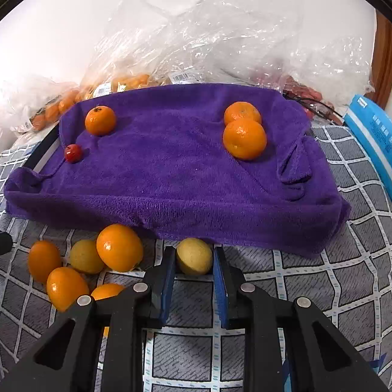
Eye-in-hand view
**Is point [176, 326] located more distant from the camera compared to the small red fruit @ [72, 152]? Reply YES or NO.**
NO.

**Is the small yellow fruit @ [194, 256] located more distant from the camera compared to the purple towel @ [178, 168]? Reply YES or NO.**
NO.

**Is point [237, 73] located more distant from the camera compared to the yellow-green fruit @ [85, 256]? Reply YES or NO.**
YES.

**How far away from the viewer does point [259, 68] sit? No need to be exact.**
Around 21 cm.

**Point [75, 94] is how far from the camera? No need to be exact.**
That's 32 cm.

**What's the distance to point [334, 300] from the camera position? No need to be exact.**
Estimated at 9 cm.

